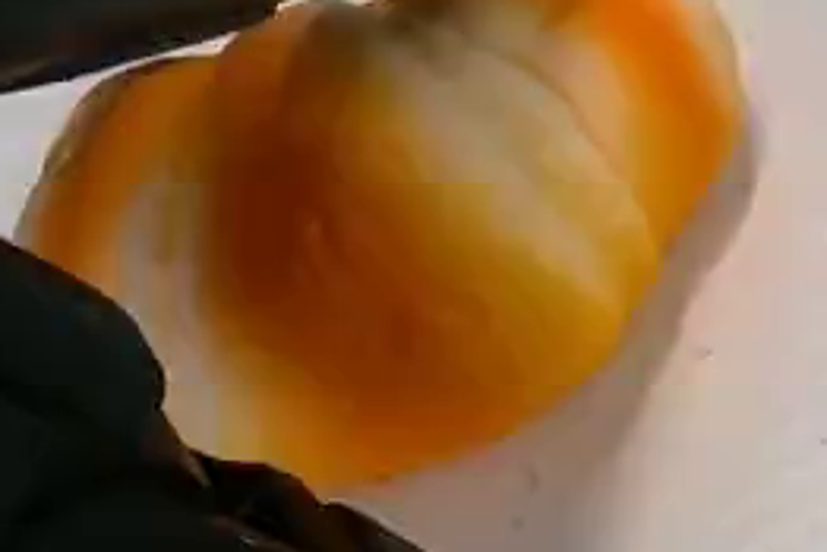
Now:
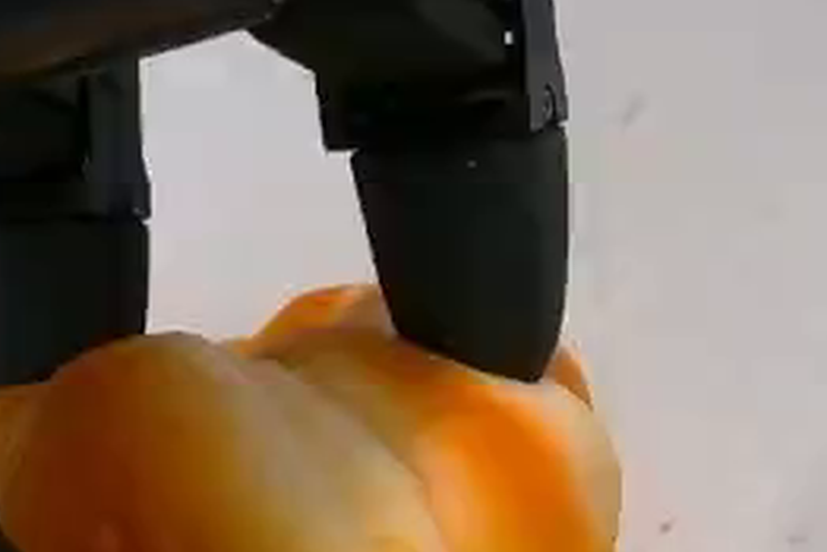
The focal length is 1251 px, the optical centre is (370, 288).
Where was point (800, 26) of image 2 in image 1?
out of view
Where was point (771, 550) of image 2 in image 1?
out of view
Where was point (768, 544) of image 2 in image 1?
out of view
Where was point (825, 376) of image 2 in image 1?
out of view
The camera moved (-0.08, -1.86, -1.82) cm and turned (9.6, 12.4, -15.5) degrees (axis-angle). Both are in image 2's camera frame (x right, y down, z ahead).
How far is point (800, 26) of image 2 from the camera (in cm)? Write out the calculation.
In image 1: out of view, so can't triangulate
Depth ≈ 34.4 cm
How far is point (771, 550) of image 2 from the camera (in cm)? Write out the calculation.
In image 1: out of view, so can't triangulate
Depth ≈ 20.0 cm
